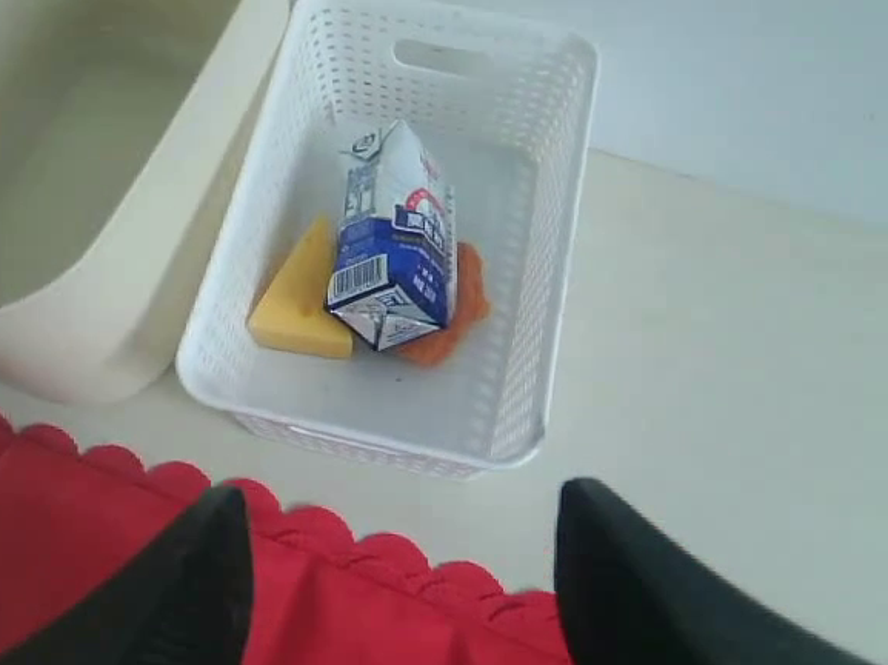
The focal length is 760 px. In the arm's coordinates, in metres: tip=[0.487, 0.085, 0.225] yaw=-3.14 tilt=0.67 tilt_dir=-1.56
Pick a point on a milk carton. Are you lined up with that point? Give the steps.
Milk carton: pixel (393, 242)
Where the gripper would land if it went straight down: (385, 560)
Error right in the image ≈ 0.000 m
Error up in the image ≈ 0.137 m
Image right, in the arm's axes = (cos(yaw), sin(yaw)) = (cos(-3.14), sin(-3.14)) = (-1.000, -0.002)
Image up, in the arm's axes = (-sin(yaw), cos(yaw)) = (0.002, -1.000)
Move = error right × image right + error up × image up = 0.000 × (-1.000, -0.002) + 0.137 × (0.002, -1.000) = (0.000, -0.137) m
Goal = tip + move = (0.487, 0.085) + (0.000, -0.137) = (0.487, -0.052) m
Length of the move = √(0.000² + (-0.137)²) = 0.137 m
Lined up (within 0.02 m)? 0.137 ≥ 0.02, so no
